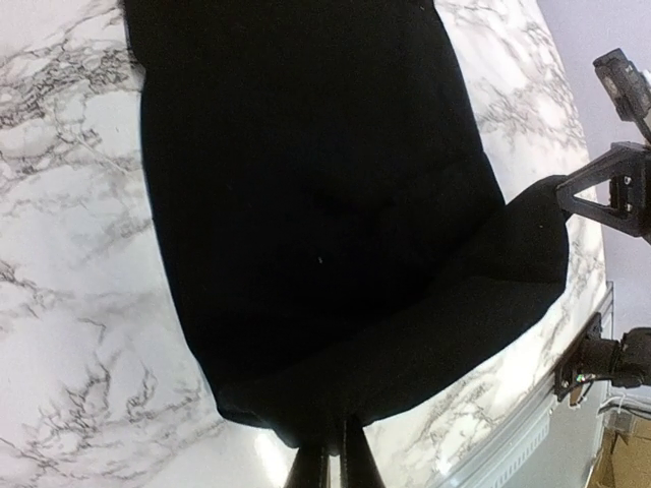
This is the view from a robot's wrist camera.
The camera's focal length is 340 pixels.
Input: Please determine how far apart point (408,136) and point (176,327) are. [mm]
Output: 213
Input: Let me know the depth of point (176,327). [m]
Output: 0.178
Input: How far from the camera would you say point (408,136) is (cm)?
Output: 25.4
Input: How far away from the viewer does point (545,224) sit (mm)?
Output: 239
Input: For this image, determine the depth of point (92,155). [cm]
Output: 15.5
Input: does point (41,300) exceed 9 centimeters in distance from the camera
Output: yes
